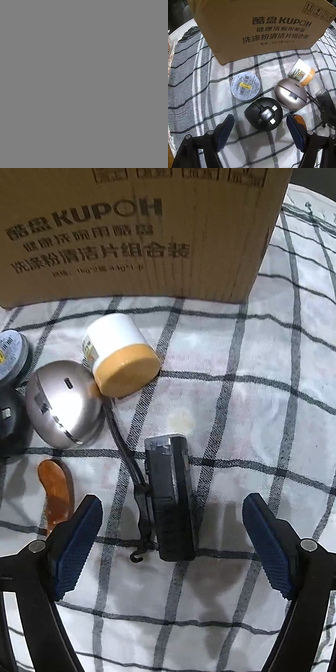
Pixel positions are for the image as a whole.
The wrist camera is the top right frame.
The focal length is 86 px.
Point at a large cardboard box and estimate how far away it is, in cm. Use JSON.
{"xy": [261, 26], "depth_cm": 9.2}
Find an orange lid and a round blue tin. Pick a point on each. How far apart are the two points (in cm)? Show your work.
Orange lid: at (309, 77), depth ≈ 12.9 cm
Round blue tin: at (245, 87), depth ≈ 13.6 cm
Offset in the image plane ≈ 10.9 cm
Depth offset = 13.6 − 12.9 = 0.7 cm
Total distance = √(offset in the image plane² + depth offset²) = √(10.9² + 0.7²) = 10.9 cm
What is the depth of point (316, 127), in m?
0.14
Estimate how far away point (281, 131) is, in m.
0.14
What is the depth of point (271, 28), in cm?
10.0
